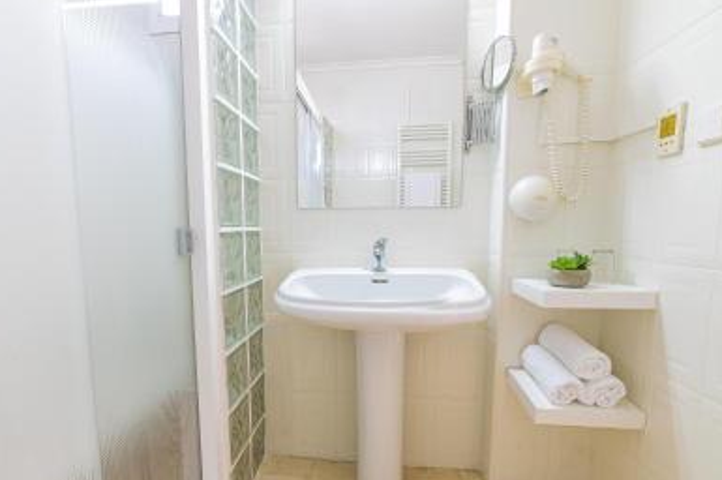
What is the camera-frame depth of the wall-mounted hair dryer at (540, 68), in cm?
110.6
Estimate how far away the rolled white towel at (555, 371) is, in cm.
111.4
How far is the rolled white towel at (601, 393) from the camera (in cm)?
108.6
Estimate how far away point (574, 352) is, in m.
1.125
